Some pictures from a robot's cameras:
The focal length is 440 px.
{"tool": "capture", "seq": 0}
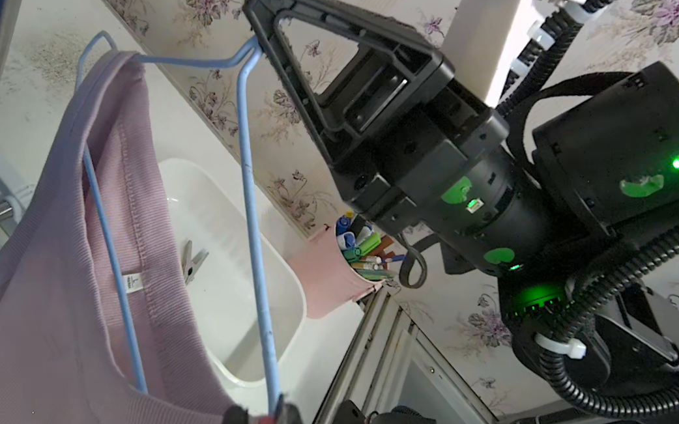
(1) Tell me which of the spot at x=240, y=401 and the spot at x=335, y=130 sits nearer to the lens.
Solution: the spot at x=335, y=130
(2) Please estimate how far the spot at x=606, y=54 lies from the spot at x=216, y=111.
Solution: 55.0 cm
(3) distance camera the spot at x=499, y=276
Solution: 25.9 cm
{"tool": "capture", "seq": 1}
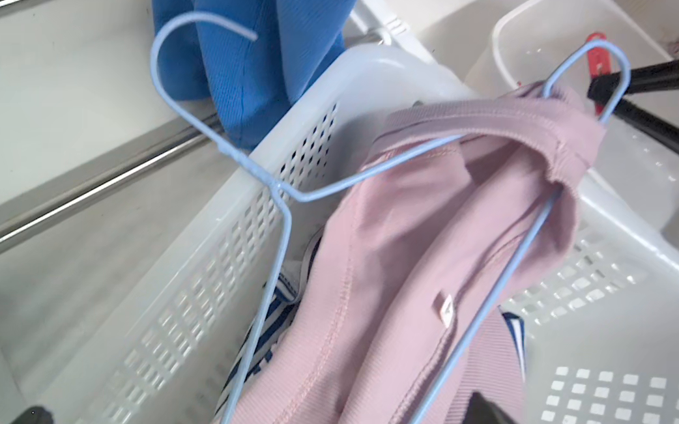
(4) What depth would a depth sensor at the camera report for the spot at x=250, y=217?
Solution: 22.9 cm
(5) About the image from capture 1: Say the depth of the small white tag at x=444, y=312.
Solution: 23.9 cm
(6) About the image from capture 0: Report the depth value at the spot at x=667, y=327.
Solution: 28.3 cm
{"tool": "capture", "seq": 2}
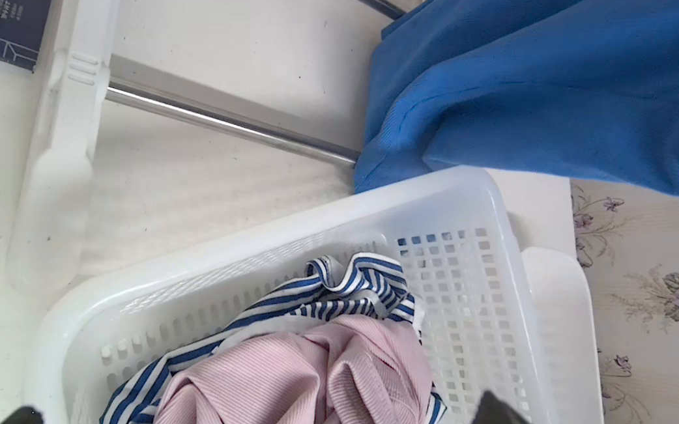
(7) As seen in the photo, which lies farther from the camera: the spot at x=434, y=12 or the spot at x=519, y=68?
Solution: the spot at x=434, y=12
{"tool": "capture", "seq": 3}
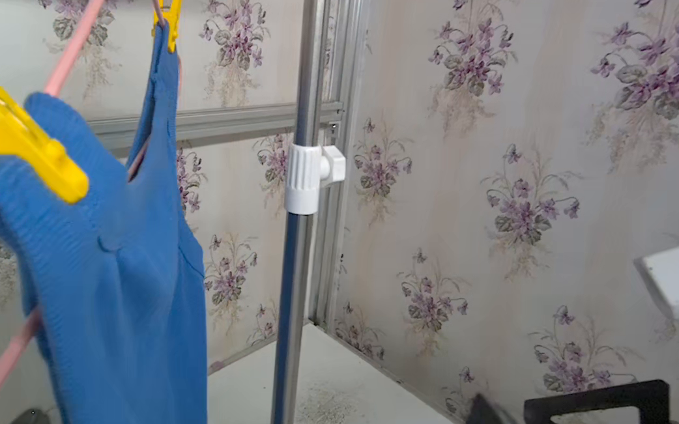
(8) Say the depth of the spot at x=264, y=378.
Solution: 71.2 cm
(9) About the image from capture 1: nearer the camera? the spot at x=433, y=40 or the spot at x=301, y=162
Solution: the spot at x=301, y=162
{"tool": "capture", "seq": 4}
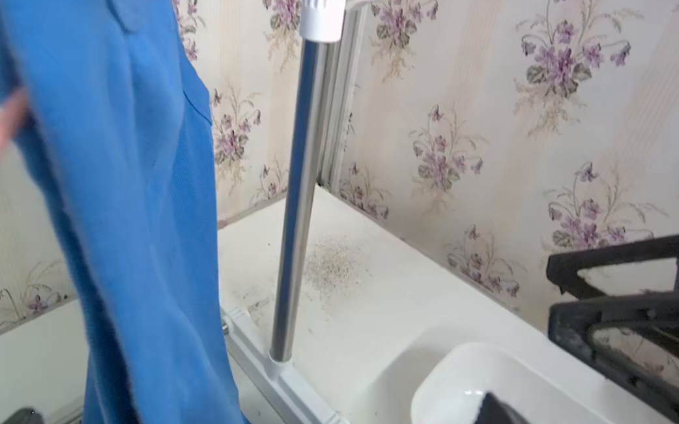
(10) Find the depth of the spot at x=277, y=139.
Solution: 76.1 cm
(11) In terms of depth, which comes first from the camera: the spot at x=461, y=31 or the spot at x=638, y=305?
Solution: the spot at x=638, y=305
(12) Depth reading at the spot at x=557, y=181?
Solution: 64.3 cm
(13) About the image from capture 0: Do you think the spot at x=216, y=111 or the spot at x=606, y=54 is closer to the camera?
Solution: the spot at x=606, y=54
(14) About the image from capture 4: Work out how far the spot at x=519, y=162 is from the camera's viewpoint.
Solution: 66.4 cm
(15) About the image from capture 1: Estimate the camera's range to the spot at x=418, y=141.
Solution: 24.7 cm
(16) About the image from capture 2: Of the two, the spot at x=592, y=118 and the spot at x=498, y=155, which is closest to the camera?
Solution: the spot at x=592, y=118
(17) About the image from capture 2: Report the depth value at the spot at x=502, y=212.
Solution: 37.8 cm
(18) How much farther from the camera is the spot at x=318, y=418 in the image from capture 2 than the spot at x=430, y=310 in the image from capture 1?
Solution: 3.5 cm
